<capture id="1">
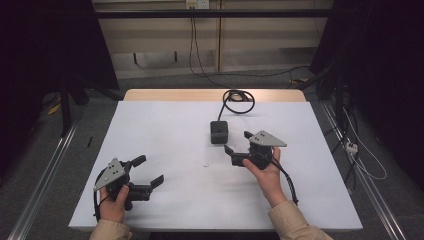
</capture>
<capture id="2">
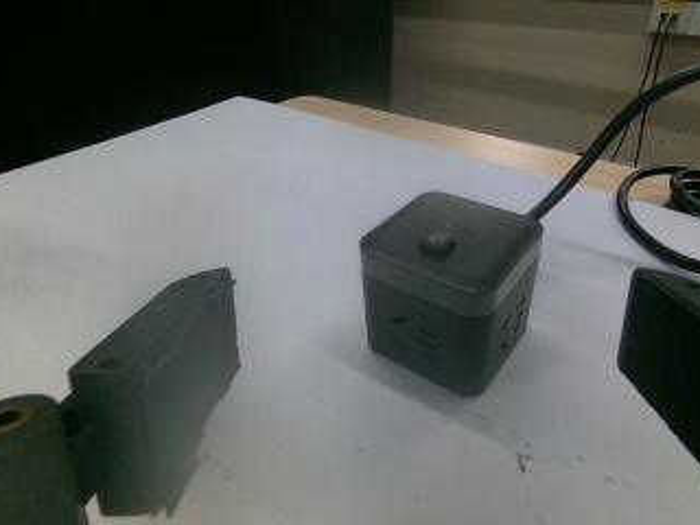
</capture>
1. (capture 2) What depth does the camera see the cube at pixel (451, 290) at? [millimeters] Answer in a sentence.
Seen from the camera, the cube at pixel (451, 290) lies at a depth of 168 mm.
